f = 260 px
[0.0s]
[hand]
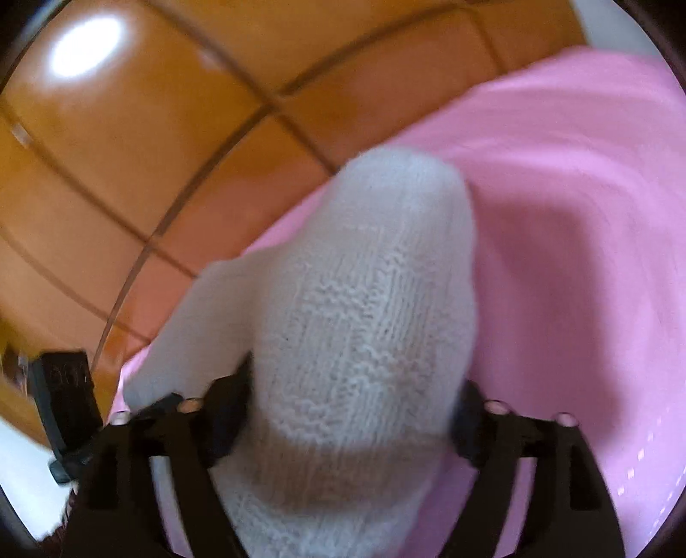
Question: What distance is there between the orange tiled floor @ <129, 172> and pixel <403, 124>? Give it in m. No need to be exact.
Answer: approximately 0.51 m

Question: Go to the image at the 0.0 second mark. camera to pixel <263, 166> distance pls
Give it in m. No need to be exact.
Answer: approximately 0.41 m

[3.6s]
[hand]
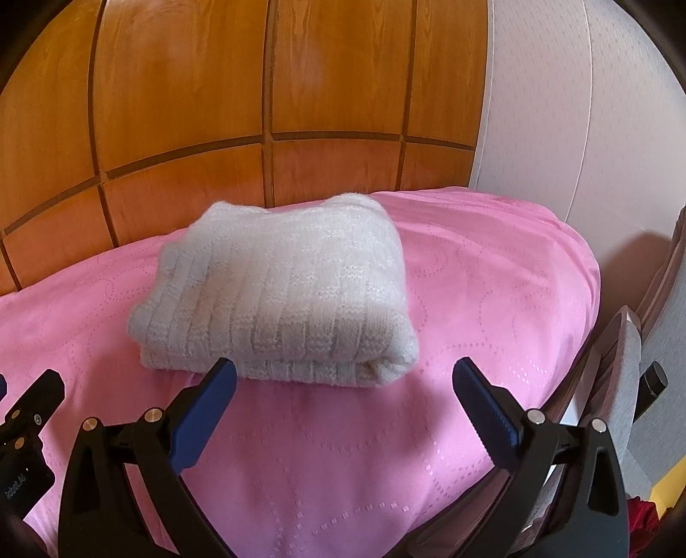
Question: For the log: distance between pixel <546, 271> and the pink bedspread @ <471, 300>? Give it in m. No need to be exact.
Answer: approximately 0.20 m

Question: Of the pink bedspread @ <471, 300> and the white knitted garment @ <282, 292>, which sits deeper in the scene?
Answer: the pink bedspread

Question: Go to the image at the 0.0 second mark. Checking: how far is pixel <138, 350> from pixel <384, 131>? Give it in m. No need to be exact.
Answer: approximately 0.98 m

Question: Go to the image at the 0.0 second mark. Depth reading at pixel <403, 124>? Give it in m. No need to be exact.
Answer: approximately 0.39 m

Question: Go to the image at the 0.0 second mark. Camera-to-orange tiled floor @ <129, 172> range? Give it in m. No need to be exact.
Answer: approximately 0.34 m

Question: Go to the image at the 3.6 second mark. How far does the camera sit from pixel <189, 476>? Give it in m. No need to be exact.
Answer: approximately 0.12 m

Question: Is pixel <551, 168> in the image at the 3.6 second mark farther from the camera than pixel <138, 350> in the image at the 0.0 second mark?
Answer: nope

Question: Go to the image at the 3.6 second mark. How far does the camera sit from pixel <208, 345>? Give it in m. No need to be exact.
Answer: approximately 0.15 m

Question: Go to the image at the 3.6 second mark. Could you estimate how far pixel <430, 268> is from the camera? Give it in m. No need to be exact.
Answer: approximately 0.34 m

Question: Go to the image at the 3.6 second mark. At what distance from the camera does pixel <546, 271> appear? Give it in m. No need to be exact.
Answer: approximately 0.35 m

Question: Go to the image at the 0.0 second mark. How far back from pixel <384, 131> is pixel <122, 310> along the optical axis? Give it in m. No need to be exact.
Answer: approximately 0.18 m

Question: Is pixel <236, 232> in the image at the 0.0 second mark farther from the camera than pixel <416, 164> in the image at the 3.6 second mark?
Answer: nope

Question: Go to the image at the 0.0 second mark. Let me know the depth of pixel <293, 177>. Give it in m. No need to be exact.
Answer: approximately 0.43 m

